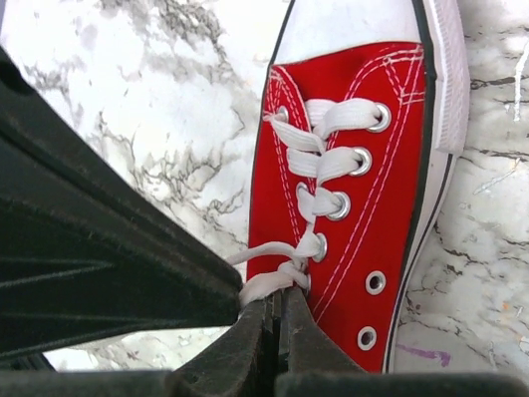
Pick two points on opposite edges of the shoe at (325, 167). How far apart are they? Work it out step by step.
Actual size ≈ 8.3 cm
Endpoints: (256, 152), (445, 193)
Size in pixels = √((445 - 256)² + (193 - 152)²) = 193 px
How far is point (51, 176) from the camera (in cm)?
9.9
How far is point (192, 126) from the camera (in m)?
0.27
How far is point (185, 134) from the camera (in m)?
0.27
